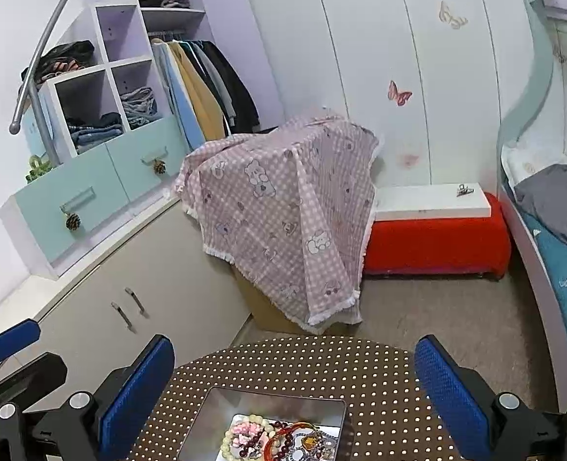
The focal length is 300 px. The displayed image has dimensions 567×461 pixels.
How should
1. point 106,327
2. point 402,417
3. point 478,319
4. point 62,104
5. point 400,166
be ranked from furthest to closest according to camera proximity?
1. point 400,166
2. point 478,319
3. point 62,104
4. point 106,327
5. point 402,417

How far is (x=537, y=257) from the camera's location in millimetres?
750

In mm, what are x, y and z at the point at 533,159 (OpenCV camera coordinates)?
(1163, -367, 1029)

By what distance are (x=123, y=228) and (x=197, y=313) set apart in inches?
17.00

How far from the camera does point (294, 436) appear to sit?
261 mm

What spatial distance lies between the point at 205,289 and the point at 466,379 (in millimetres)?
1151

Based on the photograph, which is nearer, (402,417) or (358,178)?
(402,417)

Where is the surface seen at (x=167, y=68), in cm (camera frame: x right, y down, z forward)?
(-48.4, -68.8, 107.2)

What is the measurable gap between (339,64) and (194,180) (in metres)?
0.912

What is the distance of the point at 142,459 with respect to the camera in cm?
26.1

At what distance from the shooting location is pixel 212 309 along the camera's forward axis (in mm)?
1182

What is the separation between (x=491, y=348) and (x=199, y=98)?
61.64 inches

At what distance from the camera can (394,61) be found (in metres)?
1.210

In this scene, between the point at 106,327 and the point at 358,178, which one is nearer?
the point at 106,327

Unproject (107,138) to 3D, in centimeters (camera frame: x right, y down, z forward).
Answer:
(-61.1, -33.0, 89.0)

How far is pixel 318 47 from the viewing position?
1310 mm

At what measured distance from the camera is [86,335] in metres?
0.680

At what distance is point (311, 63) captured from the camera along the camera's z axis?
4.485ft

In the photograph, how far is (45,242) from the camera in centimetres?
67.8

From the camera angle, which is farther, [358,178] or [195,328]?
[358,178]

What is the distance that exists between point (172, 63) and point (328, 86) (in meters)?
0.763

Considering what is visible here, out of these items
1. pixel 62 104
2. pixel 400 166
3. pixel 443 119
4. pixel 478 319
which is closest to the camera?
pixel 62 104

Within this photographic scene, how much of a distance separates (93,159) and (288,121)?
979mm
